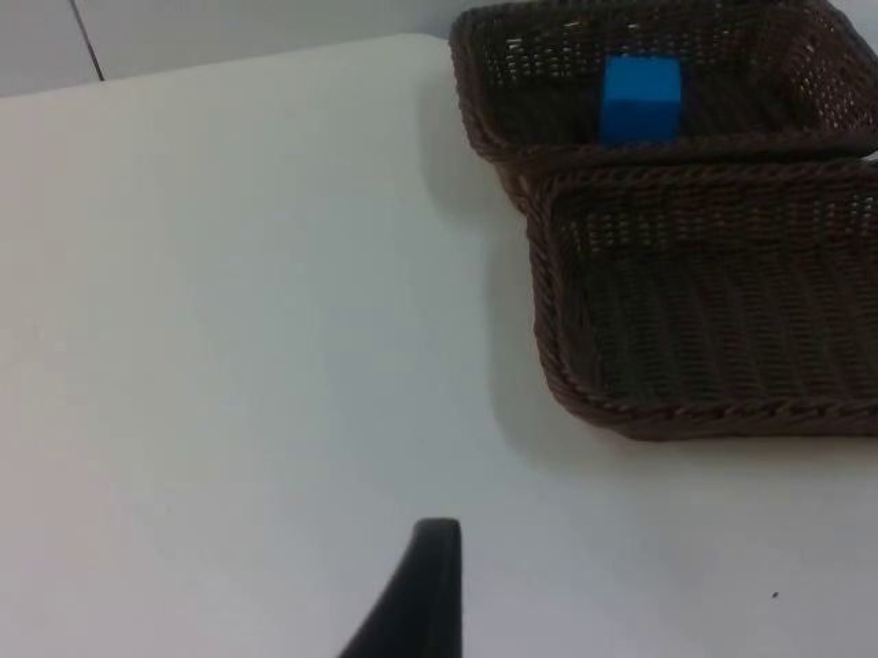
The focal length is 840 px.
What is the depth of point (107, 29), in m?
0.676
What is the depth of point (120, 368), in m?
0.508
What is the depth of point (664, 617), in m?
0.403
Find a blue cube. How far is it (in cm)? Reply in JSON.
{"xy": [641, 85], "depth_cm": 56.7}
